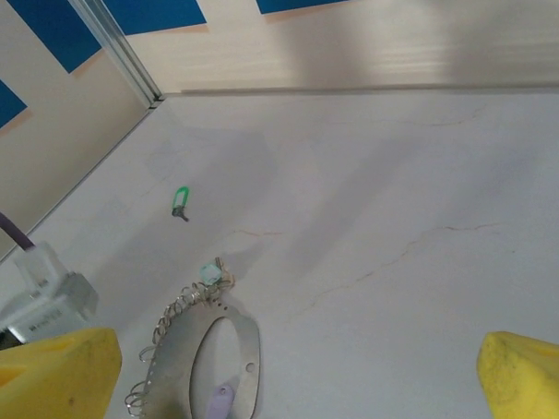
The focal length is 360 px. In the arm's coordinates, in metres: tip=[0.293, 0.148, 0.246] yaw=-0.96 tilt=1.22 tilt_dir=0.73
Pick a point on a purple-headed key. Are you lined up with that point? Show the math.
Purple-headed key: at (220, 402)
Where the gripper would land, going straight down: below the image
Offset right in the image ≈ -0.149 m
Offset up in the image ≈ 0.057 m
Image right, in the arm's axes = (cos(yaw), sin(yaw)) = (cos(-0.96), sin(-0.96)) = (0.574, -0.819)
Image up, in the arm's axes = (-sin(yaw), cos(yaw)) = (0.819, 0.574)
Move = offset right · image right + offset up · image up = -0.149 · (0.574, -0.819) + 0.057 · (0.819, 0.574) = (-0.039, 0.155) m
Goal = tip + move = (0.293, 0.148) + (-0.039, 0.155) = (0.254, 0.303) m
Distance to move = √((-0.039)² + 0.155²) = 0.160 m
Lined up (within 0.02 m)? 0.160 ≥ 0.02, so no
